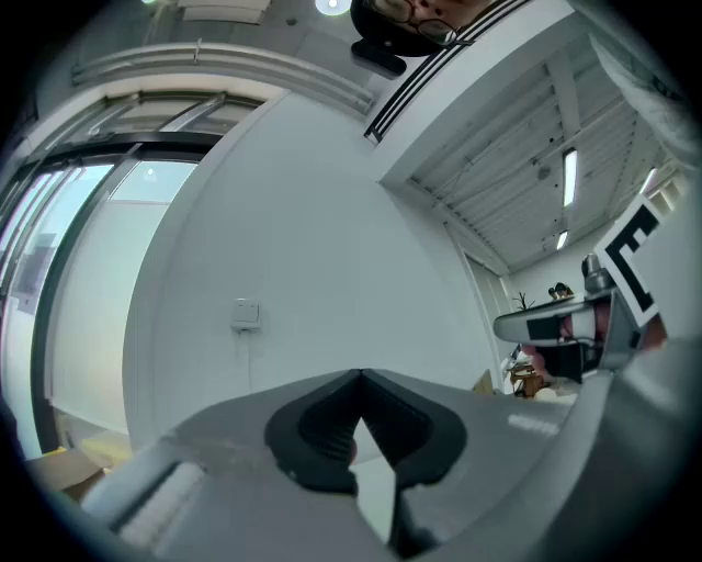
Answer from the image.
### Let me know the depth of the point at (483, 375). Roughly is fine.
It's 103 cm away.

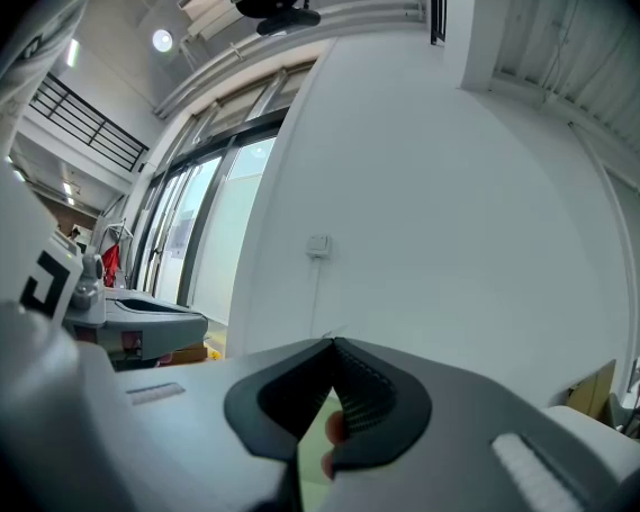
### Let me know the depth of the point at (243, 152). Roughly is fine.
It's 158 cm away.

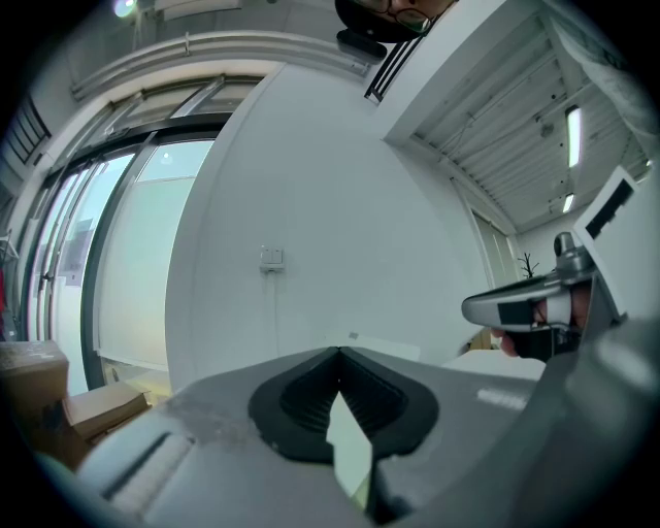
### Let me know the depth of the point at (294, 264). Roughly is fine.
It's 56 cm away.

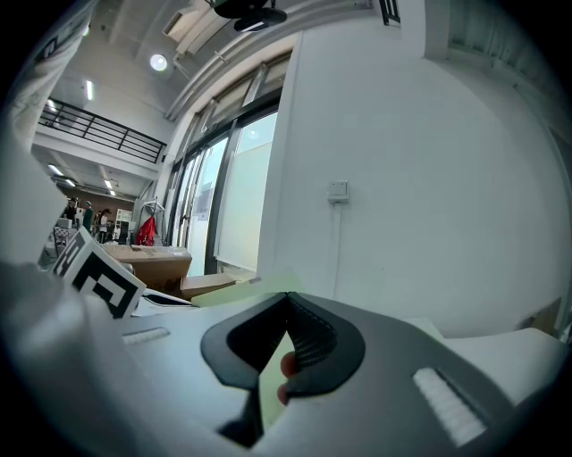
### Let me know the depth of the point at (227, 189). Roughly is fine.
It's 142 cm away.

